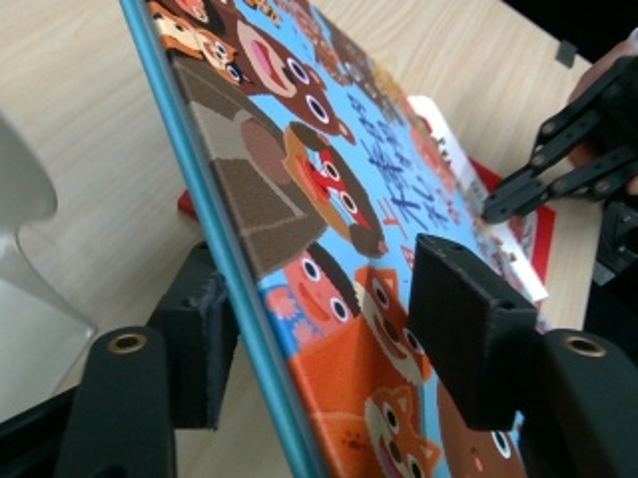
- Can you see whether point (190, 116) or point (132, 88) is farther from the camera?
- Point (132, 88).
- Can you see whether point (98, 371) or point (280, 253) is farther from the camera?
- Point (280, 253).
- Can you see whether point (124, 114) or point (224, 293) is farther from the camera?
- Point (124, 114).
